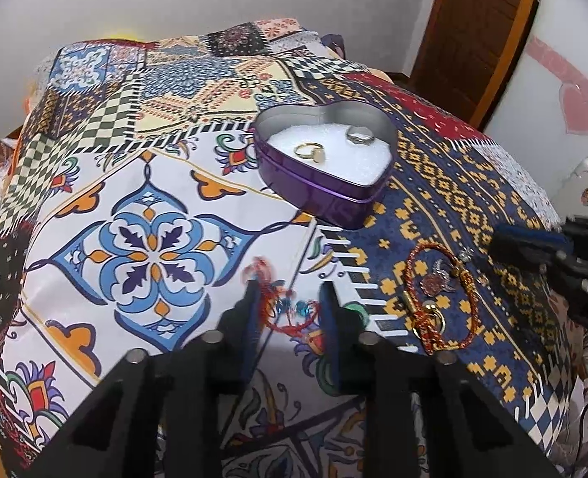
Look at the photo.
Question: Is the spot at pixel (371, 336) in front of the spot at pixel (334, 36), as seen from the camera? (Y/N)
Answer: Y

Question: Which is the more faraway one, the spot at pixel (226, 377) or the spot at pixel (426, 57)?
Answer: the spot at pixel (426, 57)

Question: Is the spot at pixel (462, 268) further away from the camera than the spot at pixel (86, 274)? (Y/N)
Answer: Y

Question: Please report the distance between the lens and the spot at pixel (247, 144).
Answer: 19.2 cm

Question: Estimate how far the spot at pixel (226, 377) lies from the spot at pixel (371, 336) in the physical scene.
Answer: 5.0 cm

